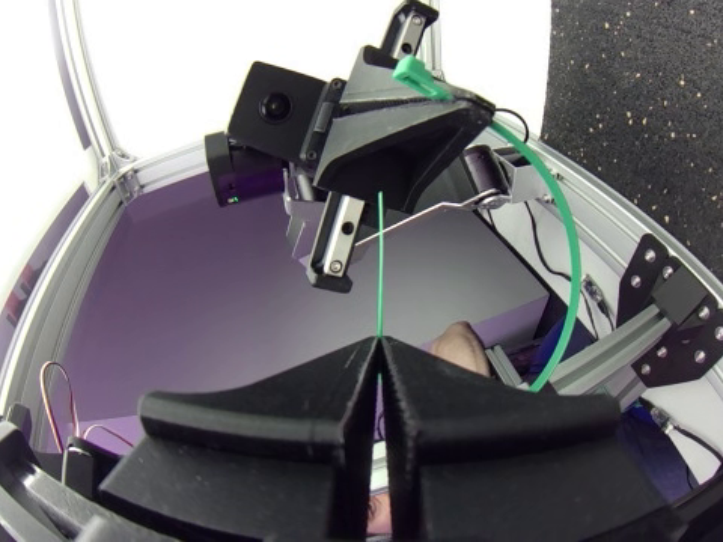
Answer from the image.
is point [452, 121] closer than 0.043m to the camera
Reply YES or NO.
NO.
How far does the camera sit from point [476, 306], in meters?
Roughly 1.474m from the viewpoint.
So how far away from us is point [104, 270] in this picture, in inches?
Approximately 71.2in.
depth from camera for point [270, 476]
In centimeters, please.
3.8cm or so.
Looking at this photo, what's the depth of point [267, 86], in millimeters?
Looks like 156mm.
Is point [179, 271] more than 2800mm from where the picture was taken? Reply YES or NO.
NO.
